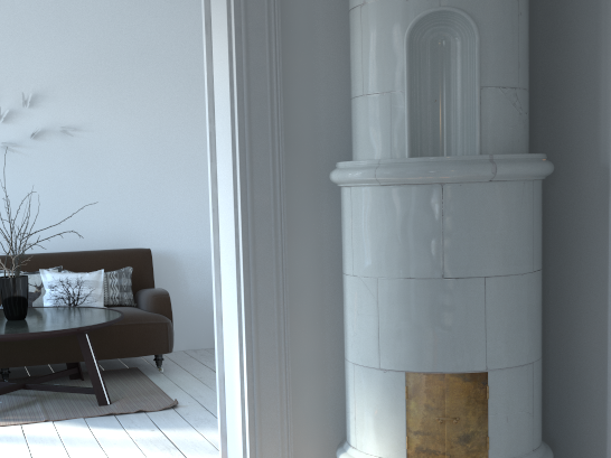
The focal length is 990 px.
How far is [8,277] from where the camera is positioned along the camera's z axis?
600 cm

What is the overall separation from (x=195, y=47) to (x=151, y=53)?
1.13 feet

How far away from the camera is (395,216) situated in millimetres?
3354

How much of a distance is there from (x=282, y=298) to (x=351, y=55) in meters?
0.91

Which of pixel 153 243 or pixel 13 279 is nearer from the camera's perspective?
pixel 13 279

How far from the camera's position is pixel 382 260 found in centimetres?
339

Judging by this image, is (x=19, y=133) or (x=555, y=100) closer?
(x=555, y=100)

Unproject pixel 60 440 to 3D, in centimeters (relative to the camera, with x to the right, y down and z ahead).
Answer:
(-126, 109, 499)

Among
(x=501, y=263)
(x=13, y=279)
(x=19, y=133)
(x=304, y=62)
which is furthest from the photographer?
(x=19, y=133)

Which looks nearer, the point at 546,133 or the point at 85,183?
the point at 546,133

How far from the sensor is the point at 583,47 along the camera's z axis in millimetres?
3720

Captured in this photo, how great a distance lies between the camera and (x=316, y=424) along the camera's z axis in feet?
12.5

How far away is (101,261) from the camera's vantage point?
23.6 feet

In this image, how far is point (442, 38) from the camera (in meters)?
3.44

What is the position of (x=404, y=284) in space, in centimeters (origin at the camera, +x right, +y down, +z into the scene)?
(33, 19, 335)

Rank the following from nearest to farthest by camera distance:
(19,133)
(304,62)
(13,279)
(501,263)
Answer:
(501,263), (304,62), (13,279), (19,133)

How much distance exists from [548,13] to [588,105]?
1.43 ft

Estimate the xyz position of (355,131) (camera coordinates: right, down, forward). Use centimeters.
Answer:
(17, -34, 358)

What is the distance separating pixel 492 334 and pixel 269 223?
90cm

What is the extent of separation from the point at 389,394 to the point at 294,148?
99cm

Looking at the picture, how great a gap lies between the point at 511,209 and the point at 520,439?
0.79 m

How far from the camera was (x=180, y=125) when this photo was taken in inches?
301

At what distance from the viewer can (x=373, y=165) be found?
338cm
